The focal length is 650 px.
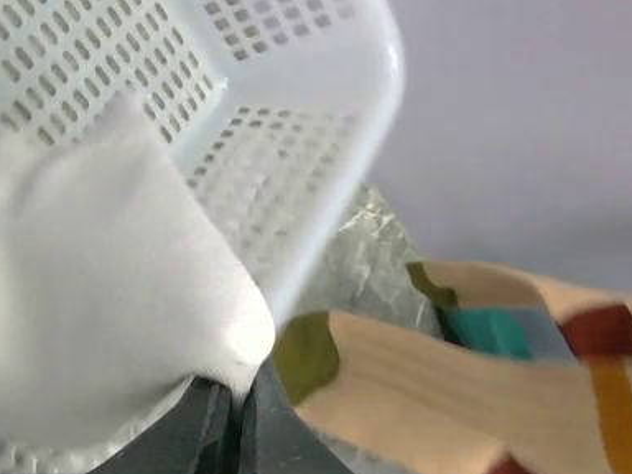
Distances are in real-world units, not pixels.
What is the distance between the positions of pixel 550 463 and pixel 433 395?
67mm

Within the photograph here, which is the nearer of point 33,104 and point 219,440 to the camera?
point 219,440

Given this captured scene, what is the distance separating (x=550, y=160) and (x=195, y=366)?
1.286 ft

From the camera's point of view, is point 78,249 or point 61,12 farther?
point 61,12

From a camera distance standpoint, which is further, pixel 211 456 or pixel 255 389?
pixel 255 389

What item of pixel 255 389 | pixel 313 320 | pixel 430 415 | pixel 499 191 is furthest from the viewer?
pixel 499 191

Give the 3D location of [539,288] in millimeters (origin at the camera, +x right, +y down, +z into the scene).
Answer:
(133, 32, 392)

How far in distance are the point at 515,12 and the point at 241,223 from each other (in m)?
0.193

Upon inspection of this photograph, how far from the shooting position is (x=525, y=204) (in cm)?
51.1

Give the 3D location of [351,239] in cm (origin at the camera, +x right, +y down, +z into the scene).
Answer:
(2.7, 0.3, 51.9)

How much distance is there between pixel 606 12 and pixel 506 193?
0.173 m

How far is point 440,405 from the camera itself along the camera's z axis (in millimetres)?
337

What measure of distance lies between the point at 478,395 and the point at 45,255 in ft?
0.791

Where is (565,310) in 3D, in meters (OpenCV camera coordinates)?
(0.144, 0.043, 0.379)

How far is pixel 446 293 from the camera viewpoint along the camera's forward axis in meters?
0.463

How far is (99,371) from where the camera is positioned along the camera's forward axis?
0.146 m

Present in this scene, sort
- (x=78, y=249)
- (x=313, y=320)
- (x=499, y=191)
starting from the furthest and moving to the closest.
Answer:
(x=499, y=191), (x=313, y=320), (x=78, y=249)

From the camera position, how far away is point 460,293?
1.489 ft

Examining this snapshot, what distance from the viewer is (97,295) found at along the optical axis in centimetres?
14.6

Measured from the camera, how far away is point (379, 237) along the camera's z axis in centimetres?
54.9

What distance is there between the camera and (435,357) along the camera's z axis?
0.352 meters

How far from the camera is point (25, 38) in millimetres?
302

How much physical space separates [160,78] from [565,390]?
0.268 m
